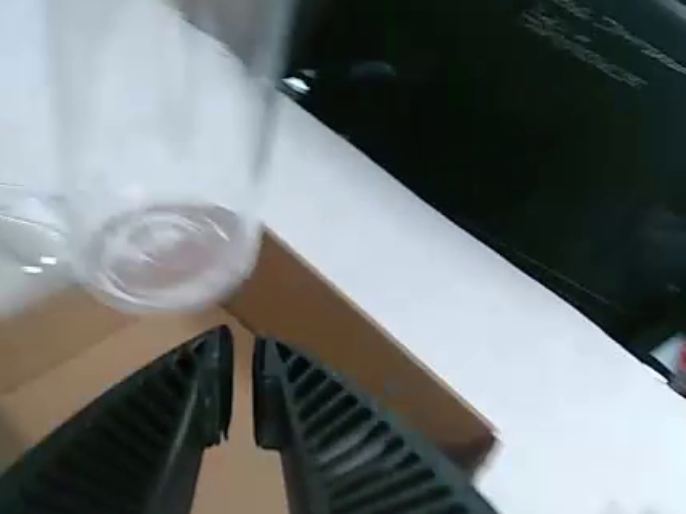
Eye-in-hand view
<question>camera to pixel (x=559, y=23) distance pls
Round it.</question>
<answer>53 centimetres</answer>
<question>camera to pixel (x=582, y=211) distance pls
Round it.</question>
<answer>63 centimetres</answer>
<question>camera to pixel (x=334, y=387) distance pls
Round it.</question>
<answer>12 centimetres</answer>
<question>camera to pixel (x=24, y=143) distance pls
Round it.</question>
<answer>37 centimetres</answer>
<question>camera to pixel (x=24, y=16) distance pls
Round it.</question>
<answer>46 centimetres</answer>
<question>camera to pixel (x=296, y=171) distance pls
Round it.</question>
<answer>48 centimetres</answer>
